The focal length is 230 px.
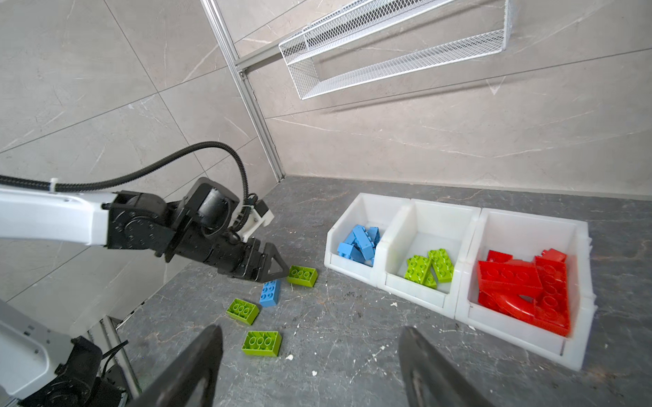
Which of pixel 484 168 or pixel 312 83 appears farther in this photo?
pixel 312 83

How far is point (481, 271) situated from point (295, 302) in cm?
32.9

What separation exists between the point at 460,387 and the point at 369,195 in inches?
19.58

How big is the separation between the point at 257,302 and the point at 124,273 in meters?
0.46

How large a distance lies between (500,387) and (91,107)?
967mm

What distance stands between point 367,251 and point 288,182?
56.2 cm

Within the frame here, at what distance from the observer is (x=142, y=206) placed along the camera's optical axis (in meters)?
0.30

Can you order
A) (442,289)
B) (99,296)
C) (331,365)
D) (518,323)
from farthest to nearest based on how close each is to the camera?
1. (99,296)
2. (442,289)
3. (331,365)
4. (518,323)

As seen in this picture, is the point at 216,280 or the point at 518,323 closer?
the point at 518,323

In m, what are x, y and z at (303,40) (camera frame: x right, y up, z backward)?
(-0.058, 0.379, -0.575)

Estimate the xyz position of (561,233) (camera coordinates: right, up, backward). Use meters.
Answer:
(0.344, -0.041, -0.363)

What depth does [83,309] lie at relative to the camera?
58.4cm

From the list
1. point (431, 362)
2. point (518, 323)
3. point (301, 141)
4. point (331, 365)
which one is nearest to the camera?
point (431, 362)

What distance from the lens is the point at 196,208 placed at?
333mm

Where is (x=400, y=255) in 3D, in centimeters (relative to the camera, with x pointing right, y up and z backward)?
(14.3, -9.5, -46.2)

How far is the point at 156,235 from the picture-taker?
0.31 metres

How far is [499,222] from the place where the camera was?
406 millimetres

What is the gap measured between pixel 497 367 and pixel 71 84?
98.9 cm

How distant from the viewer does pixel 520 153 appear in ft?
1.75

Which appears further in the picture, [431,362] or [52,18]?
[52,18]

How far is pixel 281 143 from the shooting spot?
94.8cm

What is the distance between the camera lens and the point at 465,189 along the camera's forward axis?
0.59 m

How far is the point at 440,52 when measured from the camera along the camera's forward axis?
0.46 metres
